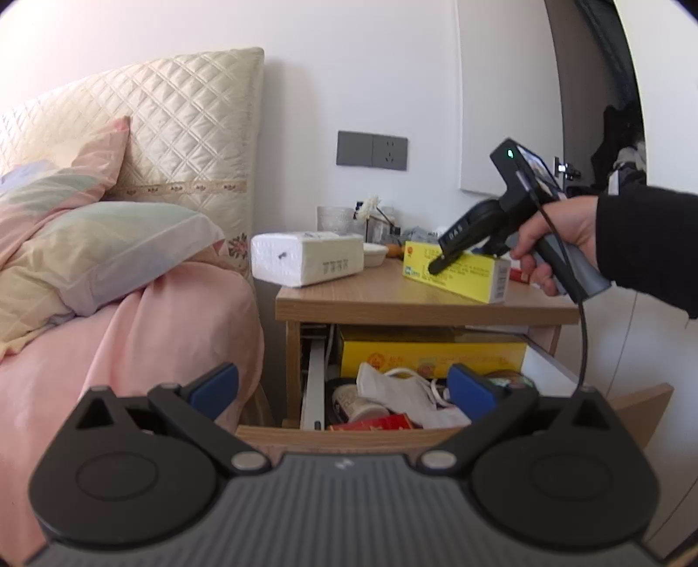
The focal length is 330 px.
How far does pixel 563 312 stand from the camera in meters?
0.352

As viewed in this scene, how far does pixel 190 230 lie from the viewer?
15.85 inches

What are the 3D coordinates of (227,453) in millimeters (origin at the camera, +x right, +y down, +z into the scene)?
(-26, 36, 61)

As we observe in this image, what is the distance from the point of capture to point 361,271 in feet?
1.513

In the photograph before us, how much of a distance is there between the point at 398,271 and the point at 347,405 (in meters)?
0.246

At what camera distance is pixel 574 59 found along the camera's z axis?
641 millimetres

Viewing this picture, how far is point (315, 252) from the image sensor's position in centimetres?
36.8

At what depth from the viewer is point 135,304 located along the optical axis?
11.24 inches

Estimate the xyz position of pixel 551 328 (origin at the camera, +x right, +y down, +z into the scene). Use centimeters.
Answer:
(27.7, 5.1, 37.1)

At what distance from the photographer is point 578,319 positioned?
0.357m

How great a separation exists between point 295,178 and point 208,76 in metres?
0.315

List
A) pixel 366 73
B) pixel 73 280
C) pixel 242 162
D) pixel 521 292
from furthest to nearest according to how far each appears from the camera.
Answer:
1. pixel 366 73
2. pixel 242 162
3. pixel 521 292
4. pixel 73 280

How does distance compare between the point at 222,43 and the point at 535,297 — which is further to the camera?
the point at 222,43

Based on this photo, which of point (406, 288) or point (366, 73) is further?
point (366, 73)

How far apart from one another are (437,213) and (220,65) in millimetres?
620

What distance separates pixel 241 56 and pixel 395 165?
444 mm

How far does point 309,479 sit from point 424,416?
306mm

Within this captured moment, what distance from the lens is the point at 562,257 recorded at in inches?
9.54

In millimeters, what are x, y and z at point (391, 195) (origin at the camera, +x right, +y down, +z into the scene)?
(109, -227, 747)

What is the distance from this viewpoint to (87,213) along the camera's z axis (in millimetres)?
285

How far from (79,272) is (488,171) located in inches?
33.44

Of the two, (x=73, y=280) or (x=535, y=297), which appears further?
(x=535, y=297)

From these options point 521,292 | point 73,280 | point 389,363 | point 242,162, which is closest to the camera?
point 73,280
